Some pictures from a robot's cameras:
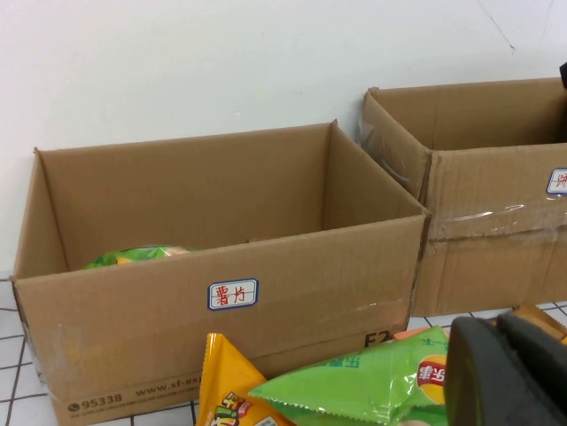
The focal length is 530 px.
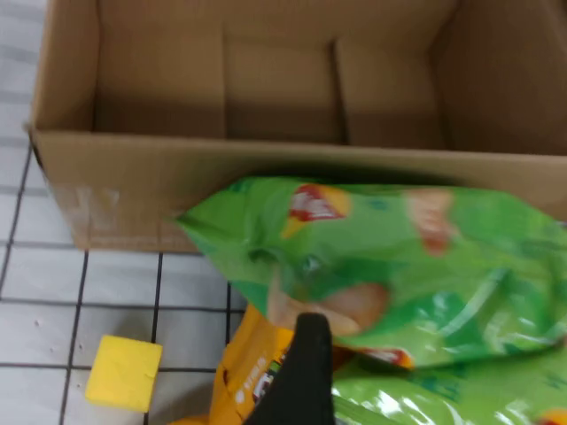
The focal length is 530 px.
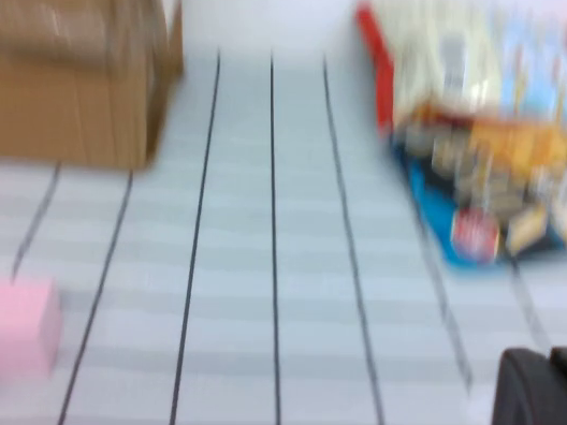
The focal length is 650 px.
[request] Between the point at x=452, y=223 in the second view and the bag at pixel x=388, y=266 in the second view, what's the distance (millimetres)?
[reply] Best guess: 43 mm.
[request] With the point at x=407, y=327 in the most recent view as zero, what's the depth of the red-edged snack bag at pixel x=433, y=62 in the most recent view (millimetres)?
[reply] 121 mm more distance.
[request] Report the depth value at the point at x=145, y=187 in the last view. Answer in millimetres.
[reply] Its depth is about 443 mm.
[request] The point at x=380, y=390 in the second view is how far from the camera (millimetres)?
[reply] Looks like 208 mm.
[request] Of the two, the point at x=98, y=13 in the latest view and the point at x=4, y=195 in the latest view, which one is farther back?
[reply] It's the point at x=4, y=195 in the latest view.
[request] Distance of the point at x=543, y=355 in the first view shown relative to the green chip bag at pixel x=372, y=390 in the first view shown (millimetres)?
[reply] My estimate is 237 mm.
